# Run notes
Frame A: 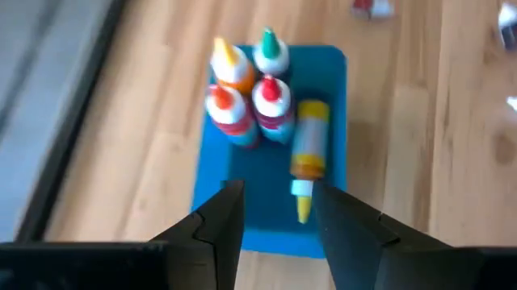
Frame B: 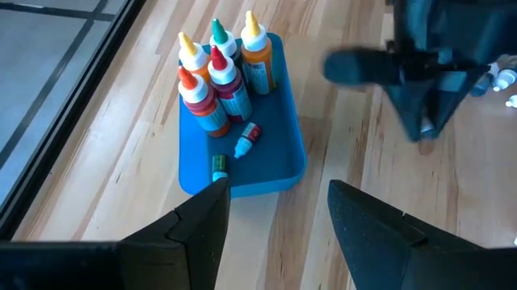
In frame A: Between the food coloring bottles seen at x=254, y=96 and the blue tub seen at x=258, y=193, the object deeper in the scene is the blue tub.
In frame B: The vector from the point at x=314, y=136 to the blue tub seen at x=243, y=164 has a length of 9.4 cm.
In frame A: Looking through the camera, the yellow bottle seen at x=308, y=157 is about 24.3 cm away.
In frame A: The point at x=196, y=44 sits 33.7 cm from the camera.
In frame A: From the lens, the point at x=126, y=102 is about 32.9 cm away.
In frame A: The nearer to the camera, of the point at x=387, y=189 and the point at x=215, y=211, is the point at x=215, y=211.
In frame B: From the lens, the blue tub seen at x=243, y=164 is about 32.2 cm away.
